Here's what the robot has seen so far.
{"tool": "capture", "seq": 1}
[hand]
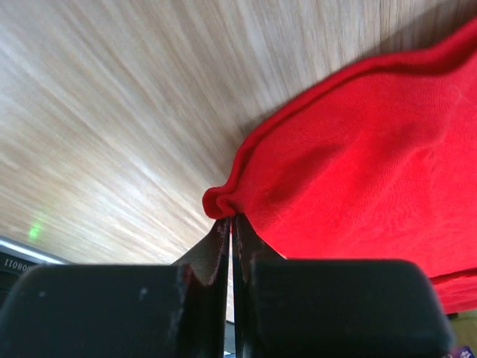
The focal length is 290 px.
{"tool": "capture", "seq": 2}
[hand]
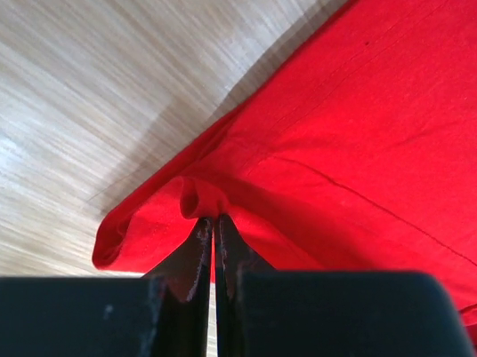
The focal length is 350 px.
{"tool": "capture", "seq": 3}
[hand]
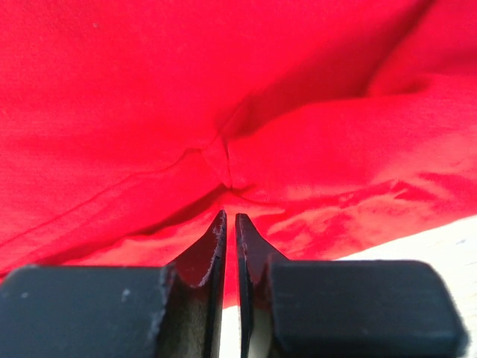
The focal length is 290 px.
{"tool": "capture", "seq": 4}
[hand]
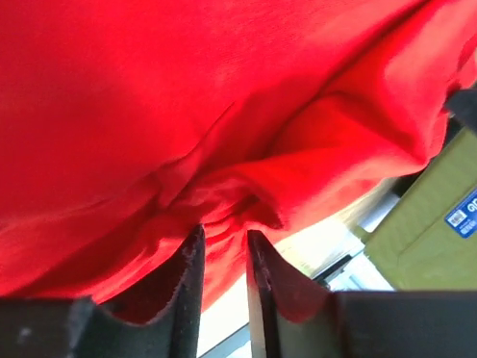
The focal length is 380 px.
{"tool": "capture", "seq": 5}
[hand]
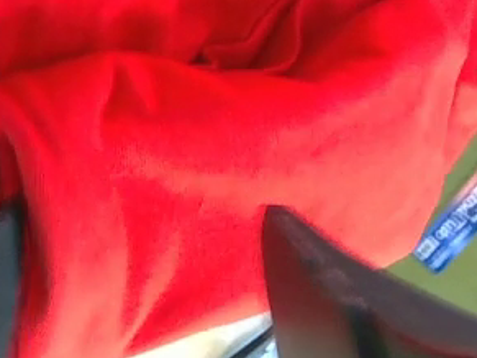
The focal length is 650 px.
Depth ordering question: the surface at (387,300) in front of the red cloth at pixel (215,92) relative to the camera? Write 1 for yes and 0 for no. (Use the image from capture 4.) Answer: 1
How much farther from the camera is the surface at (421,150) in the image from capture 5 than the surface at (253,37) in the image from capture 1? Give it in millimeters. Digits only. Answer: 137
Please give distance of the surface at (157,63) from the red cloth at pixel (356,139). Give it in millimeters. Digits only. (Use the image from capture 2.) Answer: 96
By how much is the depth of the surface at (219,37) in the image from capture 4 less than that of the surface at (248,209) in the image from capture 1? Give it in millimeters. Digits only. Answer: 47
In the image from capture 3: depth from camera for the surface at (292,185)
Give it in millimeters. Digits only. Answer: 145
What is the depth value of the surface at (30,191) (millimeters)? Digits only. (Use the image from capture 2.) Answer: 163
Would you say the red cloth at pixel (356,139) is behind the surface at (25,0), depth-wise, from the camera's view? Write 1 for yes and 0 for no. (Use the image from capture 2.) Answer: 1
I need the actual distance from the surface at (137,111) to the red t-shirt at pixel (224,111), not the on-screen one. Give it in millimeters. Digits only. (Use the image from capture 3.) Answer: 43
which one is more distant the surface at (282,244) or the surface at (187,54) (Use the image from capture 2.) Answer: surface at (282,244)
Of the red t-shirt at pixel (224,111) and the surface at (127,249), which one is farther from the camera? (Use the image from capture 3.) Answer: surface at (127,249)
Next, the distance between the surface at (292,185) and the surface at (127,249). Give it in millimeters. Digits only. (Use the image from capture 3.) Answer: 115
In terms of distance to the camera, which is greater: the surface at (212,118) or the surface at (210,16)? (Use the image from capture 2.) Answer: surface at (212,118)
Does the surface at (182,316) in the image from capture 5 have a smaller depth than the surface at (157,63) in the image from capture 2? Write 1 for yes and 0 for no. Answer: 0
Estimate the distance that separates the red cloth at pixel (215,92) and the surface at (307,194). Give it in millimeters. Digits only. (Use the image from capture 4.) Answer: 48
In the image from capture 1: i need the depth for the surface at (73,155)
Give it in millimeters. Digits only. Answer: 122
